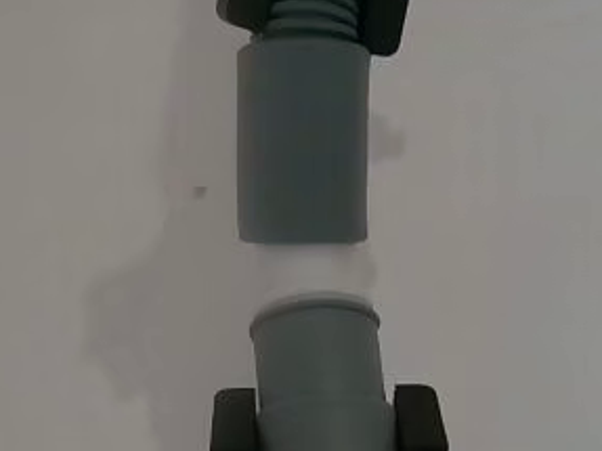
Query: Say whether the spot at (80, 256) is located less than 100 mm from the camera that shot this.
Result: Nope
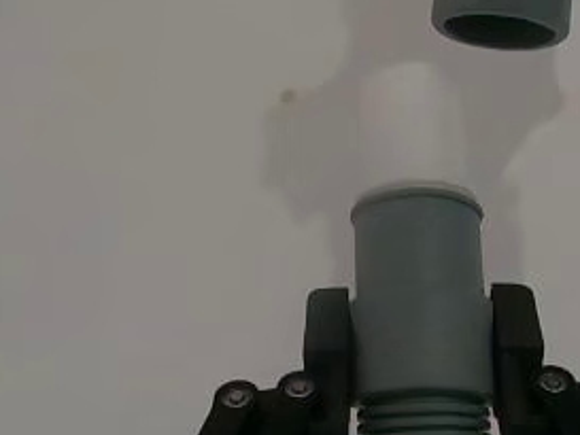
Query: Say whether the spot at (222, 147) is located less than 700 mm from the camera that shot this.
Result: Yep
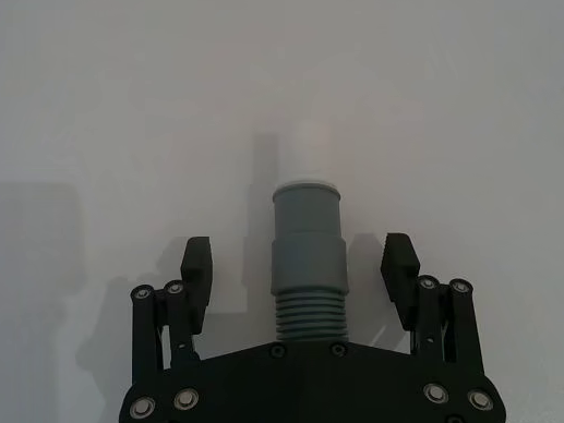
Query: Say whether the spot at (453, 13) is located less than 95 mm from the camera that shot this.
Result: Nope
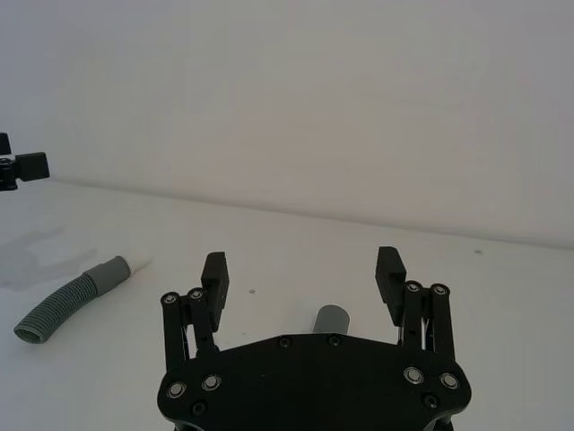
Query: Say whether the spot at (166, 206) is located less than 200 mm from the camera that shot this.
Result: Nope
